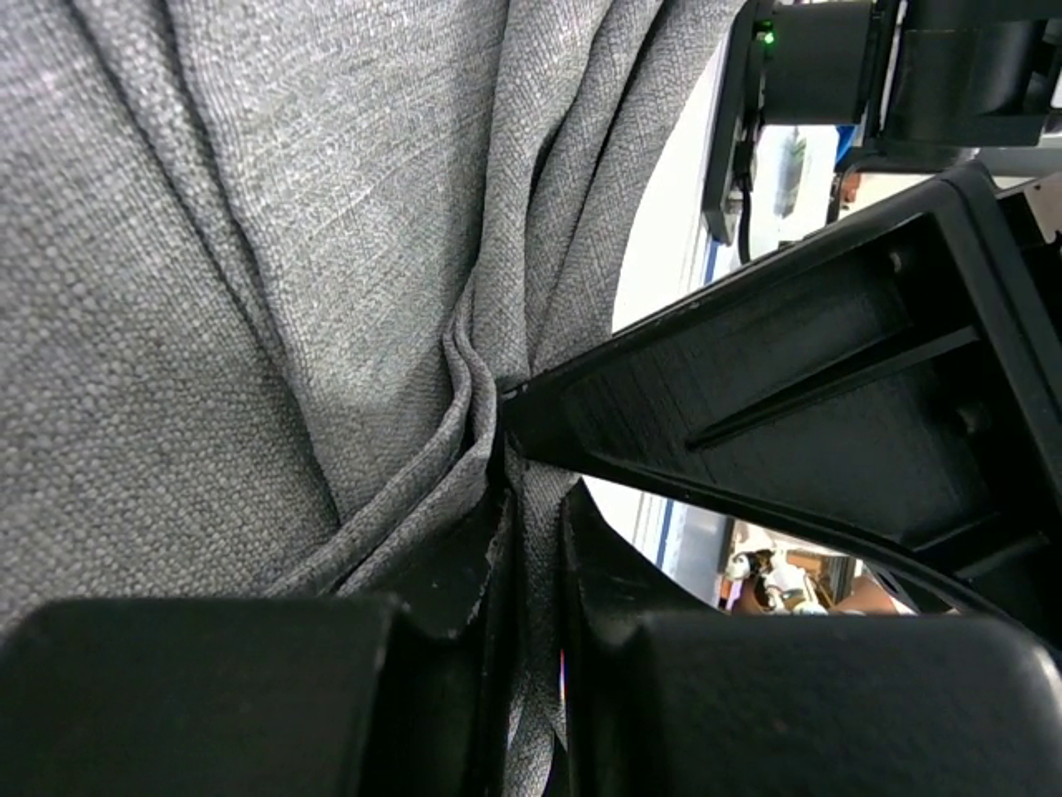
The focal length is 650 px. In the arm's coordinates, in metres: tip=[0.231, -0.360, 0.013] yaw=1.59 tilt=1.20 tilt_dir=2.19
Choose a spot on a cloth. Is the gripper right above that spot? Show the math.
Cloth: pixel (307, 224)
Spot straight below the gripper: (532, 482)
Gap right in the picture ≈ -0.053 m
Gap up in the picture ≈ 0.060 m
Picture right, in the arm's axes = (cos(yaw), sin(yaw)) = (cos(1.59), sin(1.59)) = (-0.019, 1.000)
Picture up, in the arm's axes = (-sin(yaw), cos(yaw)) = (-1.000, -0.019)
Move = gap right × picture right + gap up × picture up = -0.053 × (-0.019, 1.000) + 0.060 × (-1.000, -0.019) = (-0.059, -0.054) m
New position = tip + move = (0.231, -0.360) + (-0.059, -0.054) = (0.172, -0.414) m
Length of the move = √((-0.059)² + (-0.054)²) = 0.080 m
Lined up (within 0.02 m)? 0.080 ≥ 0.02, so no
